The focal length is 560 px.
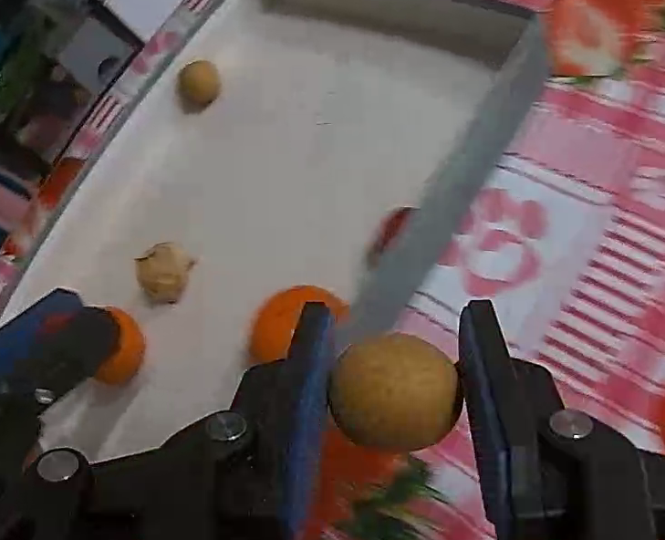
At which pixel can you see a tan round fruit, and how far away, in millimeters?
(394,392), 99 millimeters

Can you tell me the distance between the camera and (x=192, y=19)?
33.1 cm

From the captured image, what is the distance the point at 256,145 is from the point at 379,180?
0.08 metres

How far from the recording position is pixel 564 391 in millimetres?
176

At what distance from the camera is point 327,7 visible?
300 millimetres

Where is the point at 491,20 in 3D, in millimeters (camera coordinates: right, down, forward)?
(68, -107, 218)

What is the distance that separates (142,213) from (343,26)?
159mm

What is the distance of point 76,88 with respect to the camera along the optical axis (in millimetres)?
1415

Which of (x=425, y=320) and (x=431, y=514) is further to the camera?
(x=425, y=320)

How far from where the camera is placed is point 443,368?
10.3 cm

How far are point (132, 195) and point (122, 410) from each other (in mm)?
134

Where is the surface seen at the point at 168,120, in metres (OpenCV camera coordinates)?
(-0.105, -0.090, 0.333)

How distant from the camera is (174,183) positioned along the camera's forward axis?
31.4 cm

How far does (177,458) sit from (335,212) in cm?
18.1

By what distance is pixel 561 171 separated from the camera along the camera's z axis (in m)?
0.20

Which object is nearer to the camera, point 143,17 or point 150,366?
point 150,366

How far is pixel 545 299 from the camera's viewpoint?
191 mm

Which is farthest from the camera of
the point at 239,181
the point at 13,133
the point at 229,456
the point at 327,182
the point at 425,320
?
the point at 13,133
